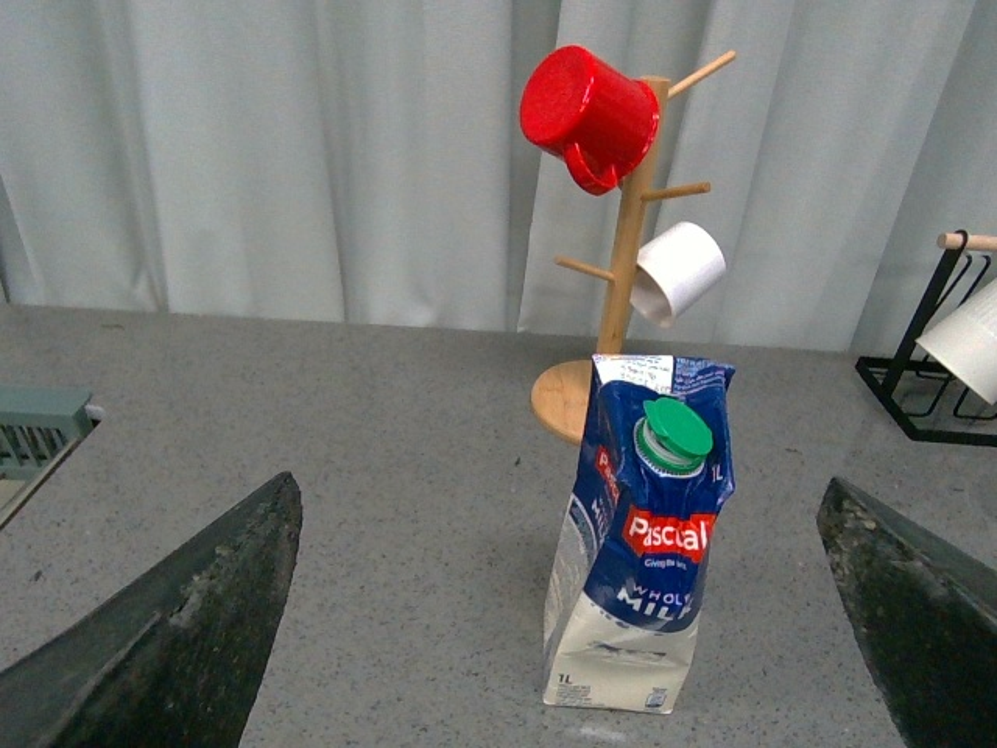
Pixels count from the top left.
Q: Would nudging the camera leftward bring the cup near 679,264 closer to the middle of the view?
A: no
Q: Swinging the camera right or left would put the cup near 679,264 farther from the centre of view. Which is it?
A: left
